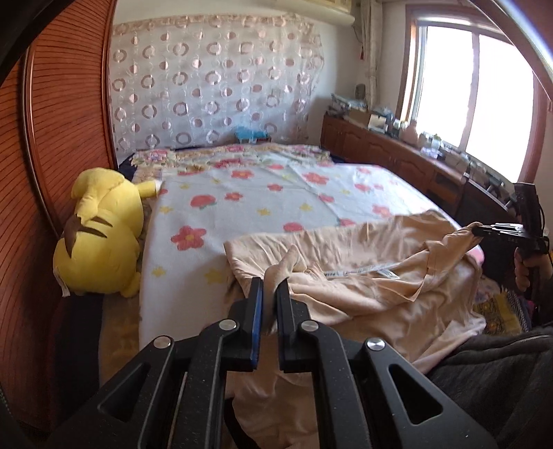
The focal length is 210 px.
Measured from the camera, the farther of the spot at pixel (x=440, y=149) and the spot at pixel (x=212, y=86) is the spot at pixel (x=212, y=86).
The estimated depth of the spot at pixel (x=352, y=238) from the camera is 309 millimetres.
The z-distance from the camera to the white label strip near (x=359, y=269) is 257 millimetres.
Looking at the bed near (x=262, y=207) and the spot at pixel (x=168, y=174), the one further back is the spot at pixel (x=168, y=174).
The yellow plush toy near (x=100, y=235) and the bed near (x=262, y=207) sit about 385 millimetres from each other.
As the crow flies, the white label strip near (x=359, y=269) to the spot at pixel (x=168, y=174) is 1085 millimetres.
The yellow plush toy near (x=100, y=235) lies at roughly 381 millimetres from the camera.
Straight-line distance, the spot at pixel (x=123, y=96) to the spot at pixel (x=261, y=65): 1393 millimetres.
